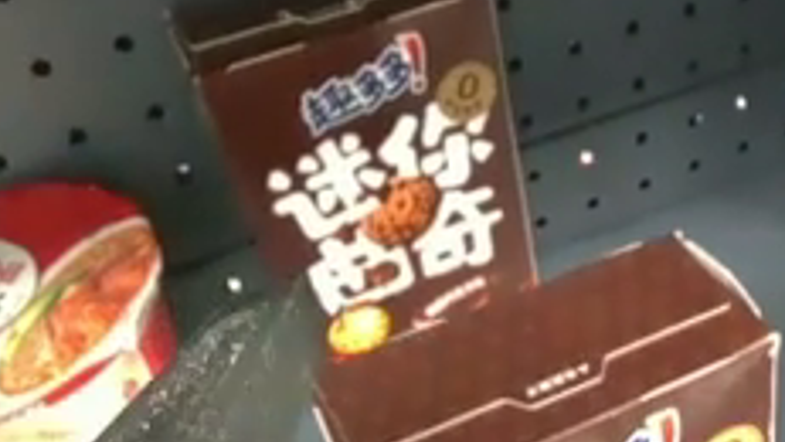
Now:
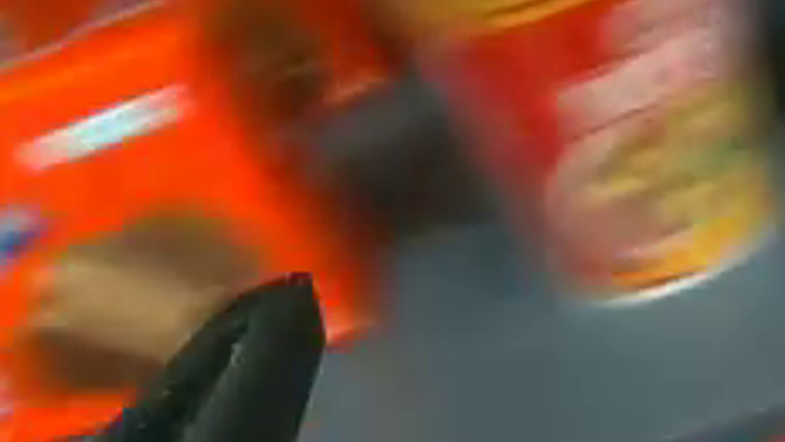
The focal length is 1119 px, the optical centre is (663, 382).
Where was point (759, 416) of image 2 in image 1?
out of view
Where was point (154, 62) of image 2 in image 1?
out of view
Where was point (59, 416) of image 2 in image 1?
out of view
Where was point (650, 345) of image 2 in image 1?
out of view
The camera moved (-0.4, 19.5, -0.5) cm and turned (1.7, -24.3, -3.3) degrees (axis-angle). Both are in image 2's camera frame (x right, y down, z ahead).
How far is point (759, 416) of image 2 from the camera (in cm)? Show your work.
Same point in image 1: out of view, so can't triangulate
Depth: about 25.7 cm
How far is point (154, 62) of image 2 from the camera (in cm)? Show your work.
Same point in image 1: out of view, so can't triangulate
Depth: about 26.4 cm
